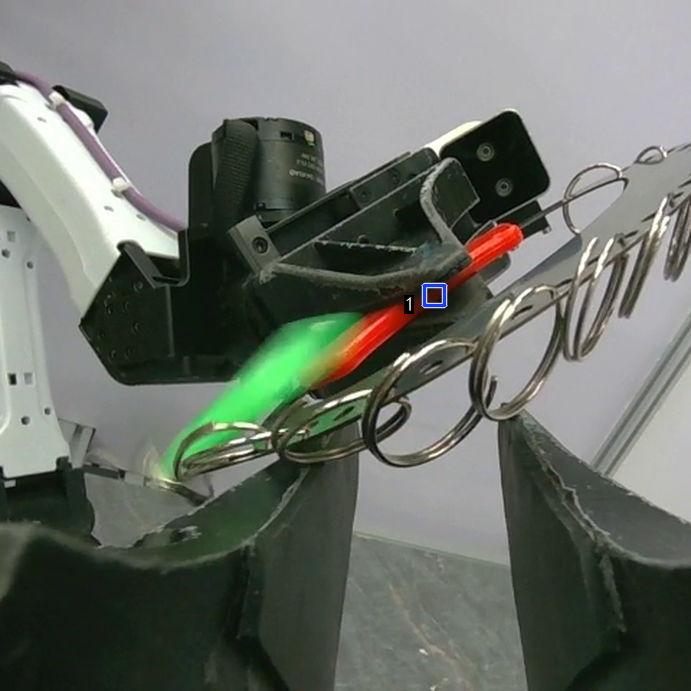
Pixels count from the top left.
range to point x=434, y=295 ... 159 millimetres
